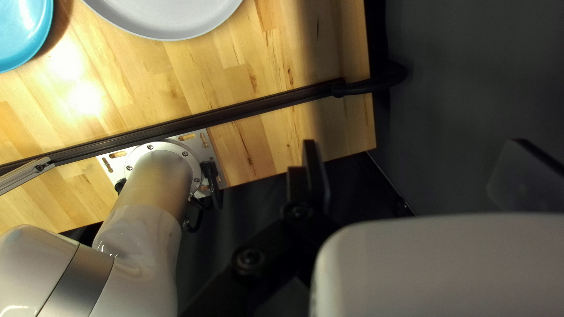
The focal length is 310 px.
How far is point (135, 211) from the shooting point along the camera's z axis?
1.235 feet

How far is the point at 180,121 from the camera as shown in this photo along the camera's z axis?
50.4 cm

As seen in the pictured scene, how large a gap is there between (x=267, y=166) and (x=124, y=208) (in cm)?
25.6

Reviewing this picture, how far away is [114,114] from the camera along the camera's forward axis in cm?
48.8

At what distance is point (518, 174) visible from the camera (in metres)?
0.130

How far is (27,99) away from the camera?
461 millimetres

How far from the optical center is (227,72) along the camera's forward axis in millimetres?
478

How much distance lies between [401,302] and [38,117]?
1.894 ft

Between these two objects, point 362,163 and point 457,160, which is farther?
point 362,163

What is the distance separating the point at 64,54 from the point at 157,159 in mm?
192

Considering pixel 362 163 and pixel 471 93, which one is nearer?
pixel 471 93

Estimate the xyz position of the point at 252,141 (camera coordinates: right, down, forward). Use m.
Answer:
(-0.046, -0.027, 0.541)

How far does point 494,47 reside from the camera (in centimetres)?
35.4

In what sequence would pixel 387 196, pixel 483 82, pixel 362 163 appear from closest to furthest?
pixel 483 82 < pixel 387 196 < pixel 362 163

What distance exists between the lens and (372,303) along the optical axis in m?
0.062

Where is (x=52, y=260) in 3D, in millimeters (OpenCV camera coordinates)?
(-193, 88, 265)

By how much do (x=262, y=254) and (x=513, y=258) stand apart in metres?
0.062

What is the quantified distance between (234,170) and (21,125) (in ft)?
1.103

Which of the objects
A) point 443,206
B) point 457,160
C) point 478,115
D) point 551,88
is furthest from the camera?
point 443,206

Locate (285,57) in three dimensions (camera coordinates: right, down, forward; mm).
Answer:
(10, -153, 477)

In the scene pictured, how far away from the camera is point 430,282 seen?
0.063m

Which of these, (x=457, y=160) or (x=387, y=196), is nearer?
(x=457, y=160)

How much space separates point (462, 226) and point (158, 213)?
36.4 cm
